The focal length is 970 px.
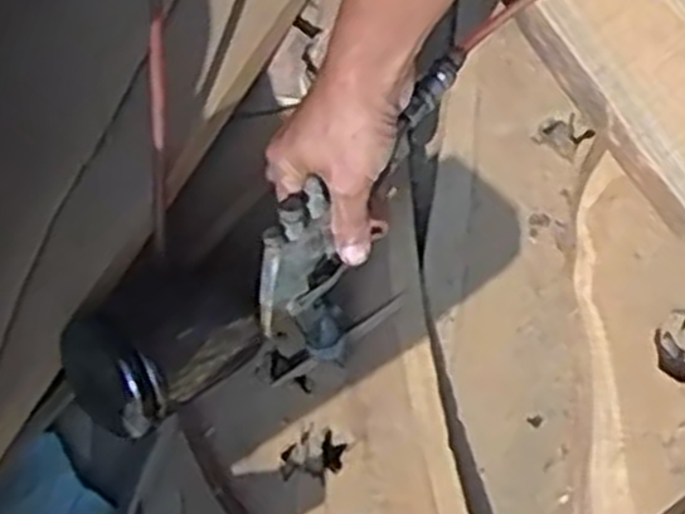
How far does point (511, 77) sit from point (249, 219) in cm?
23.3

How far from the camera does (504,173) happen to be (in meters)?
0.742

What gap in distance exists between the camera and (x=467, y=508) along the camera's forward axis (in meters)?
0.674

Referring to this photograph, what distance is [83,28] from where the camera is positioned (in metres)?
0.744

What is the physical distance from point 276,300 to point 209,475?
0.524 ft

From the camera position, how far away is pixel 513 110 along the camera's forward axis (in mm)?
753

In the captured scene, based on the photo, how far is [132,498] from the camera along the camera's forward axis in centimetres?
70.1

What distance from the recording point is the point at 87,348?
0.605 meters

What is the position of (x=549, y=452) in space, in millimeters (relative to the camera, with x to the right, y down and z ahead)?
(152, 144, 699)

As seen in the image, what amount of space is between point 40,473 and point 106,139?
0.781 ft

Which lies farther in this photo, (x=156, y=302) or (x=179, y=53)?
(x=179, y=53)

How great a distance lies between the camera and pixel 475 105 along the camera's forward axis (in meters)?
0.746

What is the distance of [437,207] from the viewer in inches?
28.82

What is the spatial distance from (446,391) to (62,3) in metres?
0.412

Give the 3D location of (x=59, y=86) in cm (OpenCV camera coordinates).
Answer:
(-19.8, -12.1, 70.9)

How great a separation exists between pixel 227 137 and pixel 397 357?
21.0 centimetres

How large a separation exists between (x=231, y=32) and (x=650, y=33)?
313mm

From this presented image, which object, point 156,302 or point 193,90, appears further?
point 193,90

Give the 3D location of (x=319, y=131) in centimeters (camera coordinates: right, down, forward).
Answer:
(-1.3, -7.4, 57.4)

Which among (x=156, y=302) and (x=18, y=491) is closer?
(x=156, y=302)

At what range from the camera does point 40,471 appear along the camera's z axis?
706 mm
